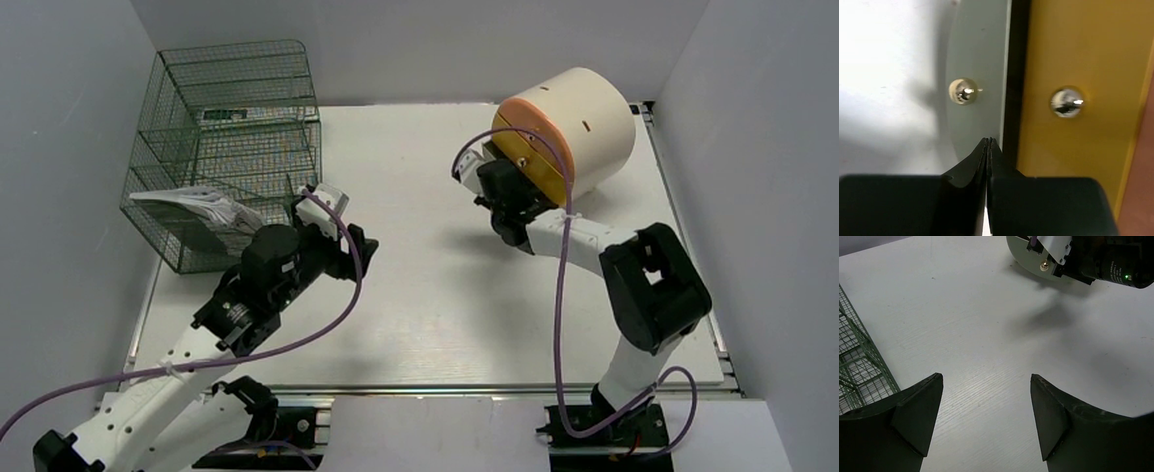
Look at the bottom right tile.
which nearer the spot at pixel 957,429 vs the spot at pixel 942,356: The spot at pixel 957,429
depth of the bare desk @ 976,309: 44.7 cm
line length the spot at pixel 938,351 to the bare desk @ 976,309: 13.3 cm
